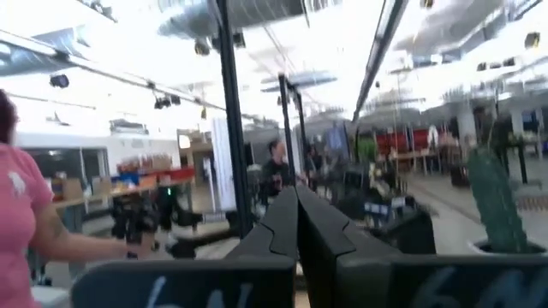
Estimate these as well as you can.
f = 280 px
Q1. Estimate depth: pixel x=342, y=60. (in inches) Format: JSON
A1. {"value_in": 152.8}

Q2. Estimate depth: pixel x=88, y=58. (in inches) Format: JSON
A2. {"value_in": 123.5}

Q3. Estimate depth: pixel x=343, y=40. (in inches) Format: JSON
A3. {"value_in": 133.3}

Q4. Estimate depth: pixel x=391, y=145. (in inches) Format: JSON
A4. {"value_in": 179.9}

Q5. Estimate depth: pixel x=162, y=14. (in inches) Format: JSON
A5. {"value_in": 98.3}

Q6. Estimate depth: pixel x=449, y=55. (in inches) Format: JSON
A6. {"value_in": 157.4}

